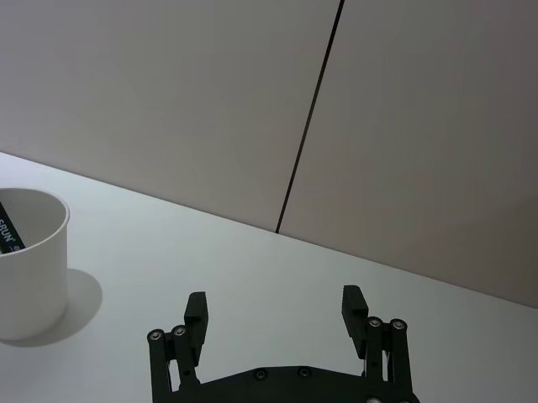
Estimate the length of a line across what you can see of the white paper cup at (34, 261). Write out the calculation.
Actual size ≈ 12.9 cm
Endpoints: (34, 190), (34, 334)
Size in the image = 334 − 190 = 144 px
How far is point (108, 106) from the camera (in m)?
0.439
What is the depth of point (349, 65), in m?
0.355
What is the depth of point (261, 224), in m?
0.491
